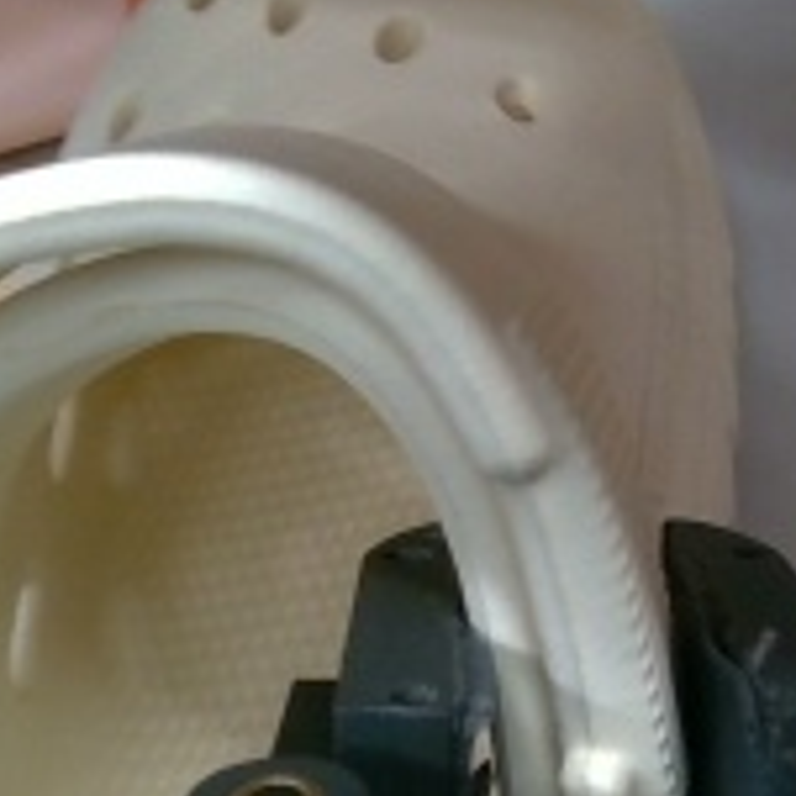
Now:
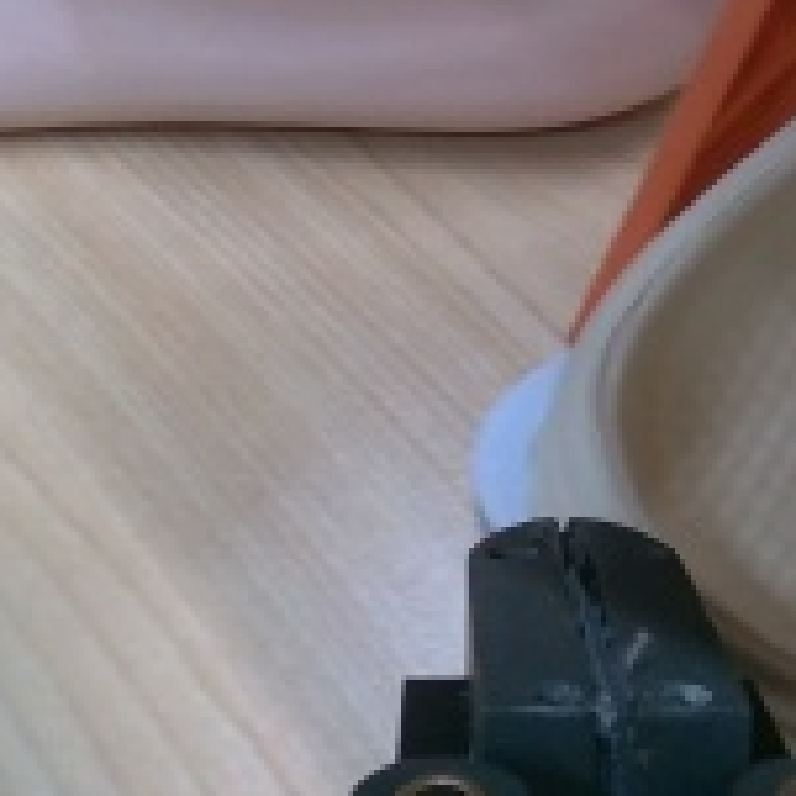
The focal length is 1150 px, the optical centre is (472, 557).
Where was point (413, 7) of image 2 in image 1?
[6, 40]
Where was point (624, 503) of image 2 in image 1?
hidden
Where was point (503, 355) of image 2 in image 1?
hidden
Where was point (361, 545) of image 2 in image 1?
hidden
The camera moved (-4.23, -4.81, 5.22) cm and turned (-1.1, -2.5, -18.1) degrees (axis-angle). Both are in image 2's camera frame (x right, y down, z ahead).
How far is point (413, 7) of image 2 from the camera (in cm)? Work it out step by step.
Same point in image 1: (6, 40)
Lens distortion: small
Corrected for the turn = (6, 40) rotated by (1.1, 2.5, 18.1) degrees = (243, -91)
Disparity in x = 243 − 413 = -170 px
Pixels from centre = 243 − 472 = -229 px
Depth = (focal length × move right − pixels from centre × move ahead) ÷ disparity = (1150 × (-4.23) − (-229) × 5.22) ÷ (-170) = (-4864.5 − (-1195.38)) ÷ (-170) = -3669.12 ÷ (-170) = 21.6 cm
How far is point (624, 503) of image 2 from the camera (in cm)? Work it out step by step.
Same point in image 1: hidden, so can't triangulate
Estimated depth ≈ 10.1 cm
